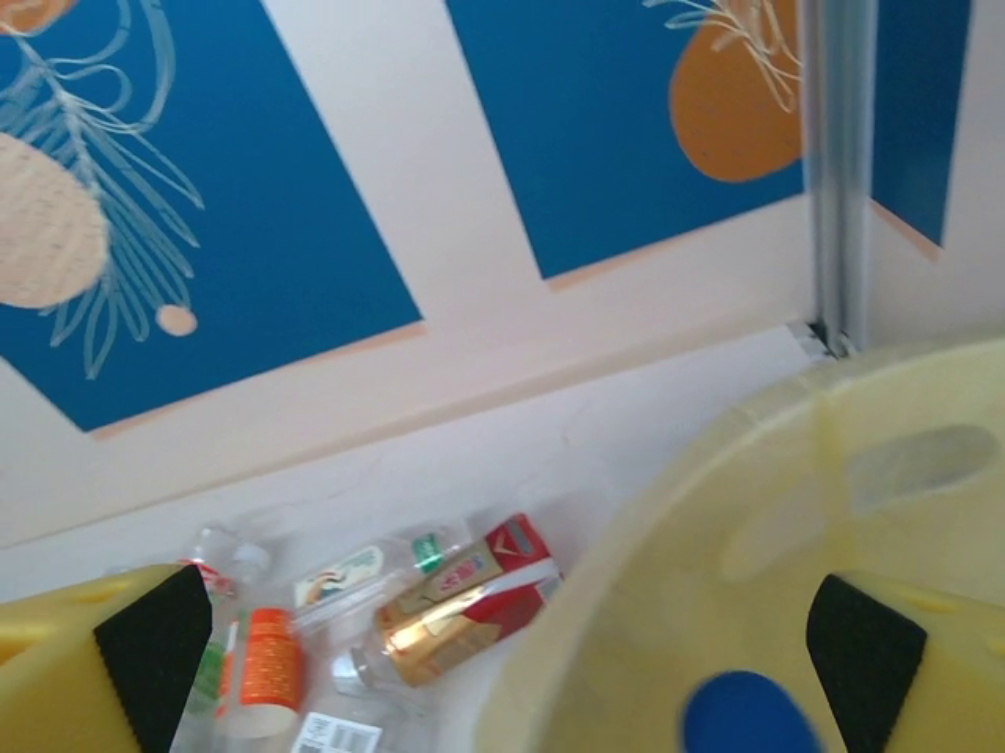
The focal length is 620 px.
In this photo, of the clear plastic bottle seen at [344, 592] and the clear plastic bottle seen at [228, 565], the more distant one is the clear plastic bottle seen at [228, 565].
